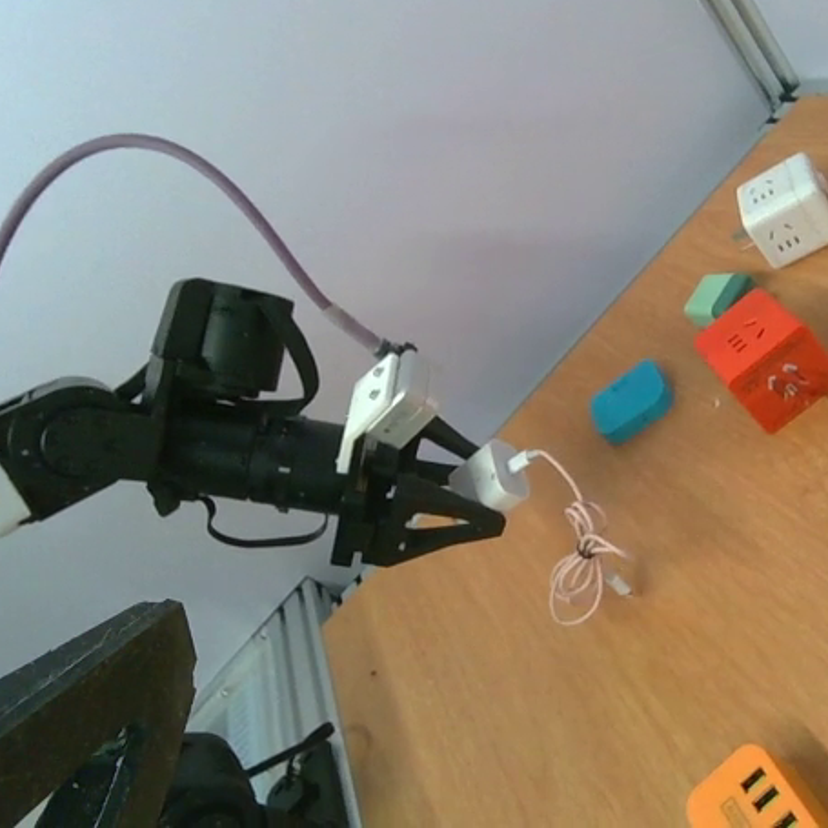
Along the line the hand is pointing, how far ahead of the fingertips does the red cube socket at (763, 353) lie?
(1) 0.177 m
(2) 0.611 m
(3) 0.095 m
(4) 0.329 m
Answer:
4
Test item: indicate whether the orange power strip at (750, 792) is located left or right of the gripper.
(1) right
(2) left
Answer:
1
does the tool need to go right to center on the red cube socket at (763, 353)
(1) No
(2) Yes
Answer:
2
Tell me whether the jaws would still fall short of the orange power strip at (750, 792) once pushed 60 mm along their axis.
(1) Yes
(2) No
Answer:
1
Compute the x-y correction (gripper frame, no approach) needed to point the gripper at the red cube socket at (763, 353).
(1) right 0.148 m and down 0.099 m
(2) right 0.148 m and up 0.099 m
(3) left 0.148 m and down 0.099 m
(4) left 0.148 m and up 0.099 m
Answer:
1
